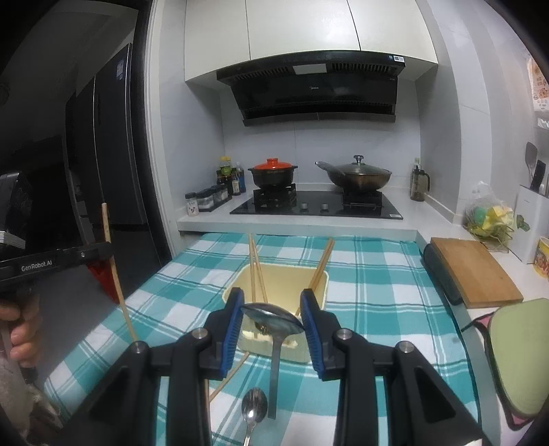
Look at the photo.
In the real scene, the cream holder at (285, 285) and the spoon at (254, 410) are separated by 245 millimeters, point to point.
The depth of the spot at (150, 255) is 1026 millimeters.
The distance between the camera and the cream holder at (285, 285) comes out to 410 millimeters.
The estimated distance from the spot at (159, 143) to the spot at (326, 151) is 909 millimeters.
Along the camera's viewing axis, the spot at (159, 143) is 763 millimeters out.
